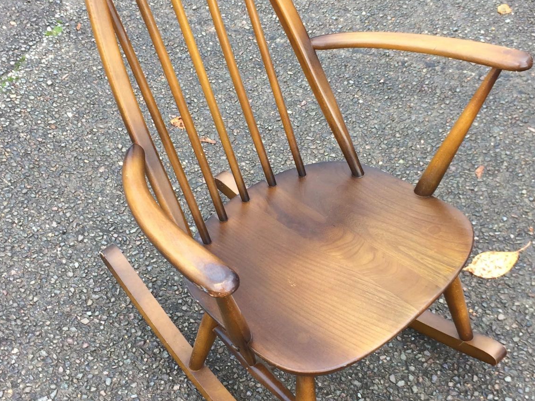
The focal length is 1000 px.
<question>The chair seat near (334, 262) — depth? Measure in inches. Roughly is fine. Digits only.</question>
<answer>58</answer>
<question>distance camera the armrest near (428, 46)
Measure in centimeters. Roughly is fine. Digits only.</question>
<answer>147</answer>
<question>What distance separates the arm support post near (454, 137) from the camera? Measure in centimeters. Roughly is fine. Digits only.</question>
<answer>150</answer>
